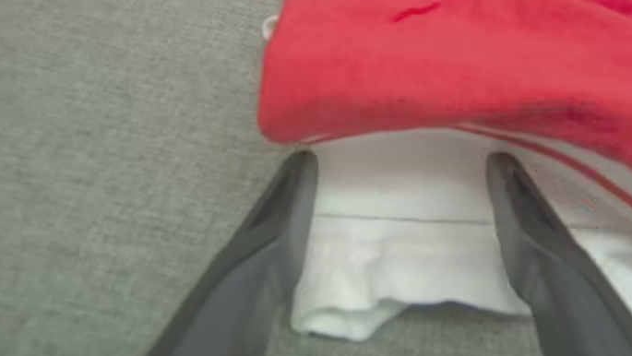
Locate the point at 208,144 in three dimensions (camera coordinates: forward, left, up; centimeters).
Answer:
(12.8, 2.8, 0.9)

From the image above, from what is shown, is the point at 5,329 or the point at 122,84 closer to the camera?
the point at 5,329

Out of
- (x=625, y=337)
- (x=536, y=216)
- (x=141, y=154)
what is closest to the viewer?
(x=625, y=337)

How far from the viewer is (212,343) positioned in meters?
0.069

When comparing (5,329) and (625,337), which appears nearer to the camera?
(625,337)

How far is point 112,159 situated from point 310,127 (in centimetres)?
5.7

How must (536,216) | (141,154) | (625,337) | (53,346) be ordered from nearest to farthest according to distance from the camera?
(625,337) → (536,216) → (53,346) → (141,154)

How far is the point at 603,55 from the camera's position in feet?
0.302

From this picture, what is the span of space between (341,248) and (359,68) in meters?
0.042

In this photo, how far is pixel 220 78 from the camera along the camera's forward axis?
0.142m

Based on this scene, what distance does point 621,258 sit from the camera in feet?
0.347

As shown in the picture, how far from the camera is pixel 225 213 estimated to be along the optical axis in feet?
0.384

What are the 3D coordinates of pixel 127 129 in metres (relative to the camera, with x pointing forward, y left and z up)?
(0.130, 0.048, 0.013)

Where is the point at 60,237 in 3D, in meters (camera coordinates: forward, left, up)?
(0.113, 0.055, -0.013)

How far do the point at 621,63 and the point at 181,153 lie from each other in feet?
0.365

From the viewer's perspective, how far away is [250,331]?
7.4 cm

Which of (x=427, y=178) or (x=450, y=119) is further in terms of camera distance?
(x=427, y=178)

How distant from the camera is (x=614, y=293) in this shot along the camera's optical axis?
6.3cm

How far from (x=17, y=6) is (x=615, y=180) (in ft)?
0.592

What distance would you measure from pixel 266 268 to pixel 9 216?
69 mm

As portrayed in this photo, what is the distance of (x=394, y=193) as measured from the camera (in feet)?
0.361

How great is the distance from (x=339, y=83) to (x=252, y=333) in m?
0.046

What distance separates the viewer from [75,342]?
10.1cm
